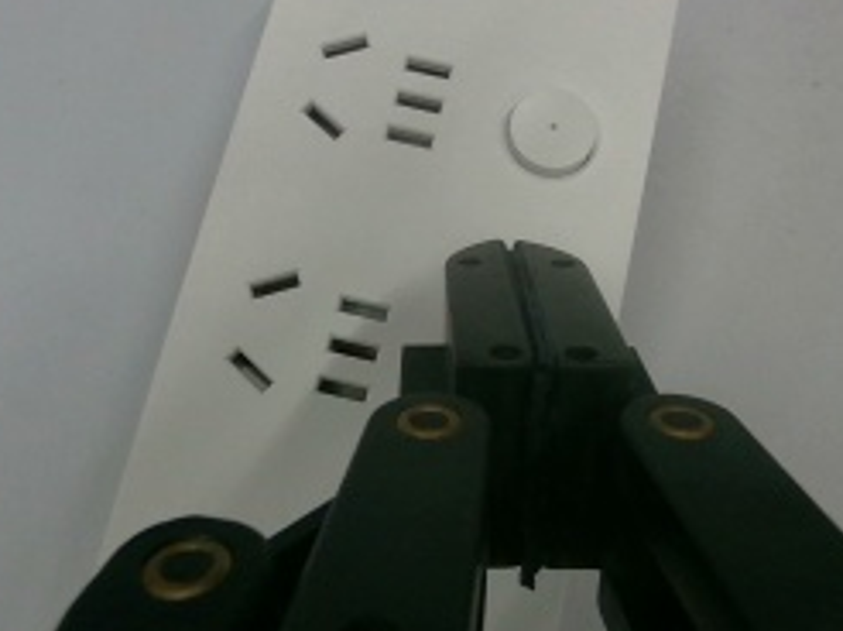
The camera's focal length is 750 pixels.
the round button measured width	1.5cm
